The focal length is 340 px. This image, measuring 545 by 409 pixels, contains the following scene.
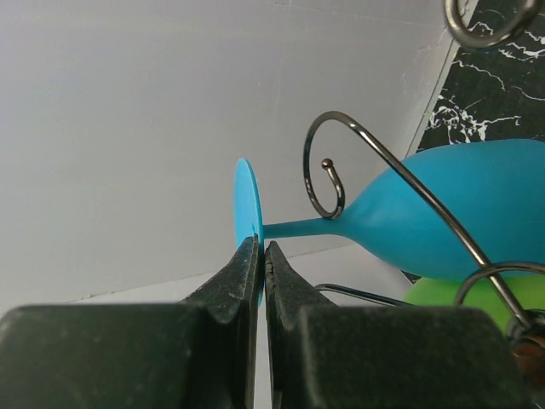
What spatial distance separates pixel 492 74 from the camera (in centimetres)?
40.6

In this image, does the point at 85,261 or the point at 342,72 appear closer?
the point at 342,72

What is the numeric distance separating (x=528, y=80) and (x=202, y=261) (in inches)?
19.86

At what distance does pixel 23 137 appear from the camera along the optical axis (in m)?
0.369

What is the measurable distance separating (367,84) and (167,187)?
1.041ft

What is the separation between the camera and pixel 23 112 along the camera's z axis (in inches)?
14.00

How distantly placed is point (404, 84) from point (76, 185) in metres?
0.476

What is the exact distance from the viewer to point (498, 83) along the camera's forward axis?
1.313 ft

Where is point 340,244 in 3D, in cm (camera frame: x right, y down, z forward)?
(14.9, 7.7, 67.3)

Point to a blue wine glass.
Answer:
(443, 217)

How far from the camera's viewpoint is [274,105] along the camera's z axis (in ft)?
1.474

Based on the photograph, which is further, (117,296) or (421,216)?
(117,296)

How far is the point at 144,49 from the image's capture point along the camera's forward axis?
0.362m

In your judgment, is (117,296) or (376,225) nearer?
(376,225)

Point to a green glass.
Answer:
[434,293]

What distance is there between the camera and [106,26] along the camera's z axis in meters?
0.339

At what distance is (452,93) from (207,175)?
0.362 metres

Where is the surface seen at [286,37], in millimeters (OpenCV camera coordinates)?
(25, -204, 402)

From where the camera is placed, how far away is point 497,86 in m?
0.402
